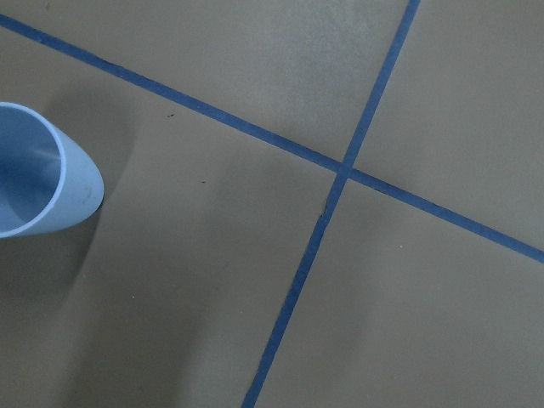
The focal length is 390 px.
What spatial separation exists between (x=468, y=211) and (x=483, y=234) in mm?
24

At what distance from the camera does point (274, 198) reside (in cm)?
34.2

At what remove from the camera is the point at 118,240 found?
0.327 meters

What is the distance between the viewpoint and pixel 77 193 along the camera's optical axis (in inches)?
9.90

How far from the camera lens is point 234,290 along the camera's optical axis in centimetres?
33.1

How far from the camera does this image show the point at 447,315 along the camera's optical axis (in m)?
0.345

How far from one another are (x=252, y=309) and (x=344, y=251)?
0.309 ft

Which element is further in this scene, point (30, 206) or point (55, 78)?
point (55, 78)

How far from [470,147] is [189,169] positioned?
25.6cm

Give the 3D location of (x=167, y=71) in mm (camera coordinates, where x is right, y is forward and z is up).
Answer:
(-92, 344, 115)

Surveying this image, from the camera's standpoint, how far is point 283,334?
332 mm

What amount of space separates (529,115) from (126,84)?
0.370m

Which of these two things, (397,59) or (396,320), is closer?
(396,320)

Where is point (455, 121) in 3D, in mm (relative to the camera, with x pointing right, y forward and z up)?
(168, 363, 75)

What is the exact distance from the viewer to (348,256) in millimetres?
343

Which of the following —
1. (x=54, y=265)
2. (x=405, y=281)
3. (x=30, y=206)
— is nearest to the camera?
(x=30, y=206)

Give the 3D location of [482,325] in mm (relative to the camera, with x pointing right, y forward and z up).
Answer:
(185, 347, -109)

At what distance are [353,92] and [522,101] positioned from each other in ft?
0.537

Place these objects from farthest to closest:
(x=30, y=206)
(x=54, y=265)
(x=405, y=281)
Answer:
(x=405, y=281) → (x=54, y=265) → (x=30, y=206)

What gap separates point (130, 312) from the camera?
0.322m

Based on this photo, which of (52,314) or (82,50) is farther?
(82,50)

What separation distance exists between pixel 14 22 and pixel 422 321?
0.439m

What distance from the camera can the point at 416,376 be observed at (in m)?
0.338
